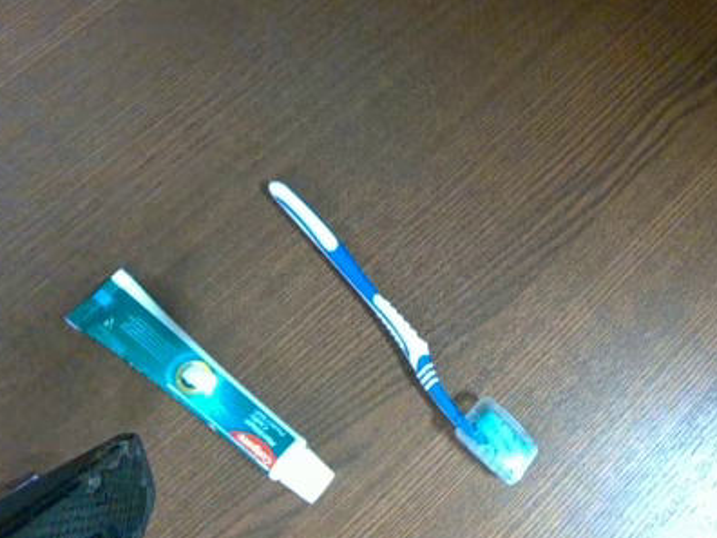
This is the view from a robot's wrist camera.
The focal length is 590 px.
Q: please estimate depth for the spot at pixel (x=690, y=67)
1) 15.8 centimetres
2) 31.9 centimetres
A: 2) 31.9 centimetres
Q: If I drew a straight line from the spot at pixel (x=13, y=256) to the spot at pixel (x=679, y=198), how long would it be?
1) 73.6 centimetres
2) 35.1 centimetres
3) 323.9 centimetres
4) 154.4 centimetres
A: 2) 35.1 centimetres
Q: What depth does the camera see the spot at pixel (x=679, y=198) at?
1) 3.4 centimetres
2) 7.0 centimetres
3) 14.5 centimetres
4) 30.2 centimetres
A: 4) 30.2 centimetres
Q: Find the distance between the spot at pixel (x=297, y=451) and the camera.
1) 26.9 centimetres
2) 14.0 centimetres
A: 1) 26.9 centimetres
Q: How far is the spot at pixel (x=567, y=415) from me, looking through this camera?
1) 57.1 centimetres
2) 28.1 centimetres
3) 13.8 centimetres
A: 2) 28.1 centimetres
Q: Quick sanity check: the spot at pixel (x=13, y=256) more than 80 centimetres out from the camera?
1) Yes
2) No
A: 2) No
